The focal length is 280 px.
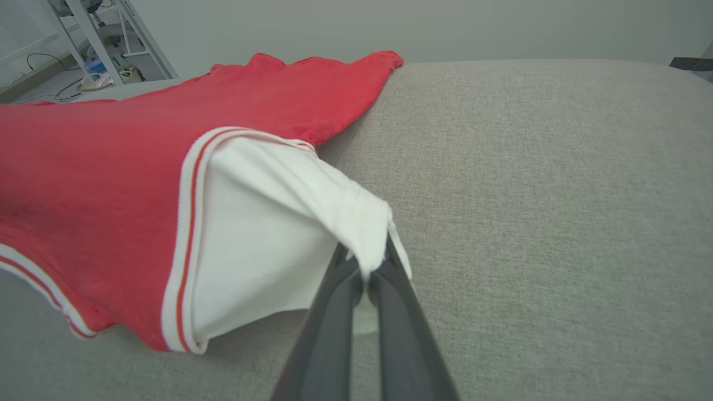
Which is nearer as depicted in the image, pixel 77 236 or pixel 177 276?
pixel 177 276

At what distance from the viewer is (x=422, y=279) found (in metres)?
0.163

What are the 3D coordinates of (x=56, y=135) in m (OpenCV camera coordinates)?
(-0.166, -0.037, 0.145)

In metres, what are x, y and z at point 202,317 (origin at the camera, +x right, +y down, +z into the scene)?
(-0.065, 0.050, 0.116)

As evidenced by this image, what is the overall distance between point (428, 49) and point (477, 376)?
0.553 meters

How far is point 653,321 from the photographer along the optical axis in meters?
0.130

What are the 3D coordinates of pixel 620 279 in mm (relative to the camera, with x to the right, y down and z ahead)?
(146, 44, 144)

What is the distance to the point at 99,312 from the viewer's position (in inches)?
5.75

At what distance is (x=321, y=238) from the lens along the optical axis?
0.110 meters

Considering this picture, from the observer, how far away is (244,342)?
0.529 ft

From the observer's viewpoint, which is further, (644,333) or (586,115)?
(586,115)

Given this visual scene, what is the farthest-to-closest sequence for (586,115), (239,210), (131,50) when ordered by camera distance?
(131,50) → (586,115) → (239,210)

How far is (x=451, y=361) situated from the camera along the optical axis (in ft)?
0.449

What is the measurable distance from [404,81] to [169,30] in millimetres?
730

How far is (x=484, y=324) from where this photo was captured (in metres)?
0.144

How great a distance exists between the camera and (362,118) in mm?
275

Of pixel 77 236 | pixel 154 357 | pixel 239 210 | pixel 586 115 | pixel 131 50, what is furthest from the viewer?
pixel 131 50

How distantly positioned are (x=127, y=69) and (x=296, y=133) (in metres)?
1.714

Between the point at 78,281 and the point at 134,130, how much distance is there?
0.089 m

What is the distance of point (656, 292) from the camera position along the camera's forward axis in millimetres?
137

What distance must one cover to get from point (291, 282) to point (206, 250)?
0.130 feet

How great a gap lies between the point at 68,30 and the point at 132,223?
4.009 m

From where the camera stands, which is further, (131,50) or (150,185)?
(131,50)
